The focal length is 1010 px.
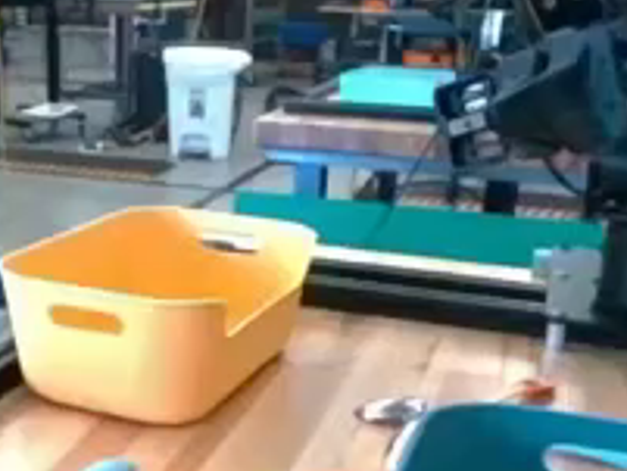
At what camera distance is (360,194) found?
1829mm

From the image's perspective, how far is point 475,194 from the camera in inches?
74.23

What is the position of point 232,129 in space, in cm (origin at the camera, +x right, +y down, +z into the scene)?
(-46.2, -56.7, 562.4)

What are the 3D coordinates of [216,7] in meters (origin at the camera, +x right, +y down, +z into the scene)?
(-0.547, -1.224, 5.661)

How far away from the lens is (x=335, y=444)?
0.553 metres

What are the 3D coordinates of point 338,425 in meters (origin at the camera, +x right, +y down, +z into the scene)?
(0.013, 0.110, 0.577)

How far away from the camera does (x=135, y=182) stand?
5.016 m

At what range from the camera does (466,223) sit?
5.382 feet

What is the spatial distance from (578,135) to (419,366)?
18.3 cm

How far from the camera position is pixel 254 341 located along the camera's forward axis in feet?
1.993

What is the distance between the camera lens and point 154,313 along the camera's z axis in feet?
1.729

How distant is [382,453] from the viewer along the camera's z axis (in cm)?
54.4

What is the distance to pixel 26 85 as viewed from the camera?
5800 mm
